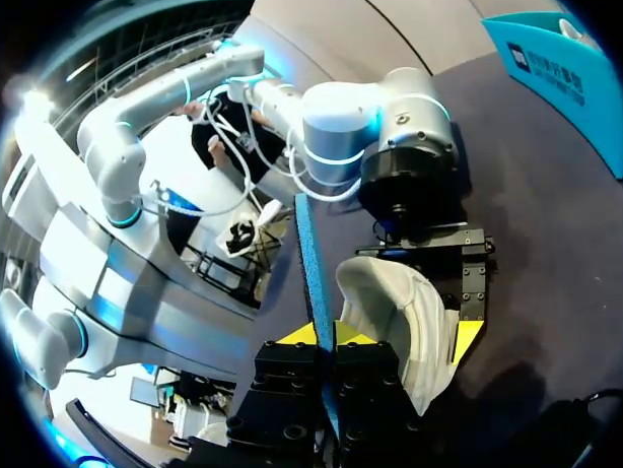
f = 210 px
Q1. Estimate the camera's range to point (203, 340). (in m) Roughly is fine. Leave out the unit.
A1. 0.56

Q2. Estimate the camera's range to point (415, 139). (in m) Roughly is fine. Leave out the unit.
A2. 0.18

Q3. Estimate the camera's range to point (268, 241). (in m) Roughly is fine. Leave out the unit.
A3. 2.63

